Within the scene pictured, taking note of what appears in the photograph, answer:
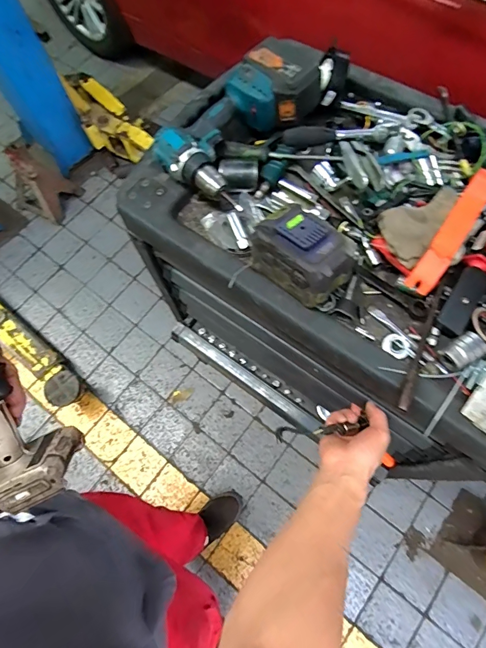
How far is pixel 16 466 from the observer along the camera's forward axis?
345mm

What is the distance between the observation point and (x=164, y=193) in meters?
0.595

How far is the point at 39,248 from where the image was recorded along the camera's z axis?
1780 mm

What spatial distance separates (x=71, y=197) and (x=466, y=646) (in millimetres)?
2288

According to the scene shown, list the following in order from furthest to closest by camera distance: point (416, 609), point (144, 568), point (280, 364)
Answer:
point (416, 609) > point (280, 364) > point (144, 568)

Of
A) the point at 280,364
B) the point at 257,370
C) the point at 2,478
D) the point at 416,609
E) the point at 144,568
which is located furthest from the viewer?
the point at 416,609

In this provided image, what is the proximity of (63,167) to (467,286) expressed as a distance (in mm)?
1974

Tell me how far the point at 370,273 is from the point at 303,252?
0.494ft

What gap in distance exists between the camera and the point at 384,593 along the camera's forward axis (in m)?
1.201

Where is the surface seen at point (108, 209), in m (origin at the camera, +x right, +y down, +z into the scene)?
(-0.641, -0.543, 1.824)

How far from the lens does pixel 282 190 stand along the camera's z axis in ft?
1.989

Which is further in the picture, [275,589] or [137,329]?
[137,329]

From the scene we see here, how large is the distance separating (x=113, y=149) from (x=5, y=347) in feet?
3.506

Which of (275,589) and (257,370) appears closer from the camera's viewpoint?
(275,589)

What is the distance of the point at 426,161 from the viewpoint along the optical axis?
1.899ft

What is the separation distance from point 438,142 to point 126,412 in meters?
1.299

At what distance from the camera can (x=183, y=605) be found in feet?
2.143

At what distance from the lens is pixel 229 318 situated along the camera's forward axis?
2.382 ft

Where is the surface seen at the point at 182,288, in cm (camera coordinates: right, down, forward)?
(-12.0, -7.2, 76.3)

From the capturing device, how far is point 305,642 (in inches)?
12.82

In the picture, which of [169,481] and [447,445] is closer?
[447,445]

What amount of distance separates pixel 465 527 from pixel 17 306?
1920 mm

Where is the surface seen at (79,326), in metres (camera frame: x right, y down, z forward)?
(-0.692, 0.010, 1.619)
